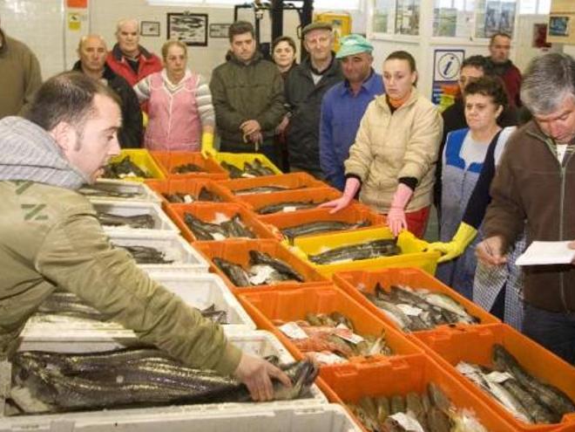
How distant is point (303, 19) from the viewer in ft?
30.0

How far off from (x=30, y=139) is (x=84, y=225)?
0.86ft

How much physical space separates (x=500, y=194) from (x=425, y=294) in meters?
0.70

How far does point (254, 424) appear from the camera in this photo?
90.0 inches

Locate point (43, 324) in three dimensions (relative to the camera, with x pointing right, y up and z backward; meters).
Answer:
(-0.91, -0.40, -2.83)

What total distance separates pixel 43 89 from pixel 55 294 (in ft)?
4.43

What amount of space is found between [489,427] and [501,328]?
81 centimetres

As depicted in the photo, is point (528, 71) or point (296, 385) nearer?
point (296, 385)

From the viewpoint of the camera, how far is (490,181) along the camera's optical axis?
3705 millimetres

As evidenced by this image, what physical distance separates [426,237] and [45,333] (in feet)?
17.3

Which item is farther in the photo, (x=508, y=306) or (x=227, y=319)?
(x=508, y=306)

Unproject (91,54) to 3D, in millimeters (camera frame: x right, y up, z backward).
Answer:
(-1628, 1336, -6258)

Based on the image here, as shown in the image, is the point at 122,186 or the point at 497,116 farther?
the point at 122,186

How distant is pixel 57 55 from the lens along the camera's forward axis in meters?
9.84

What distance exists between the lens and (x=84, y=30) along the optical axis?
392 inches

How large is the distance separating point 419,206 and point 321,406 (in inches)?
109

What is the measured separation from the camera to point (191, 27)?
10.6 metres

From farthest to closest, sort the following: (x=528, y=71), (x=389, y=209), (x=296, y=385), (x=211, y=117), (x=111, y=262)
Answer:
(x=211, y=117)
(x=389, y=209)
(x=528, y=71)
(x=296, y=385)
(x=111, y=262)

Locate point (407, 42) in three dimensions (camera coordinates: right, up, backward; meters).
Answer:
(1.55, 2.24, -9.68)

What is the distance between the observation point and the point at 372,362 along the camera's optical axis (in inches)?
112

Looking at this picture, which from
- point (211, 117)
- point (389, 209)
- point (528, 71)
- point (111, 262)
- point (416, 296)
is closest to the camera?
point (111, 262)

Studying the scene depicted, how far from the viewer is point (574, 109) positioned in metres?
2.80

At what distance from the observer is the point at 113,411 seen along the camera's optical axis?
87.7 inches
